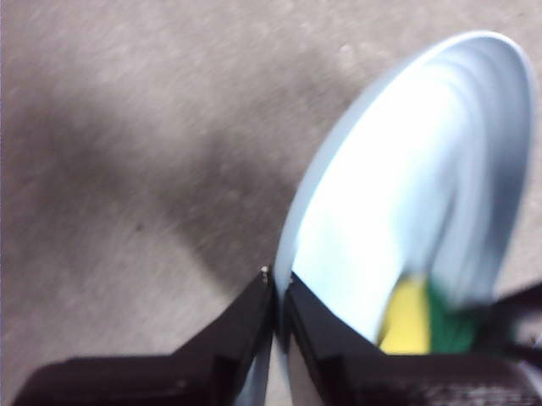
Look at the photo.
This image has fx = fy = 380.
What depth would a depth sensor at the camera report for the point at [41, 134] in cm? 24.2cm
Measured from the camera, is the point at [431, 51] farther than the point at [368, 247]? Reply YES or NO. NO
What distance is the point at [382, 100] from the camera at in cm? 14.1cm
The point at [307, 32] and the point at [130, 184]: which is further from the camera? the point at [307, 32]
Depth estimate for the point at [197, 19], please. In cm, please. 30.2cm
